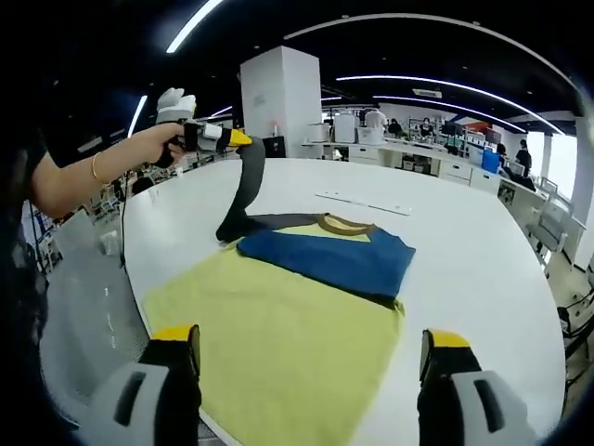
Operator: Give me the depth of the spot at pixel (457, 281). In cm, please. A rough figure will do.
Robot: 26 centimetres
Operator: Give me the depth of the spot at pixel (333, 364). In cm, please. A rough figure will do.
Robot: 18 centimetres
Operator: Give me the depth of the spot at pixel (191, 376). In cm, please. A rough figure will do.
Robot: 6 centimetres
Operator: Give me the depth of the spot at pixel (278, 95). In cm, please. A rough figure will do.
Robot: 235 centimetres
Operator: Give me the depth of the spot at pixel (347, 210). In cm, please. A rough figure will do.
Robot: 51 centimetres
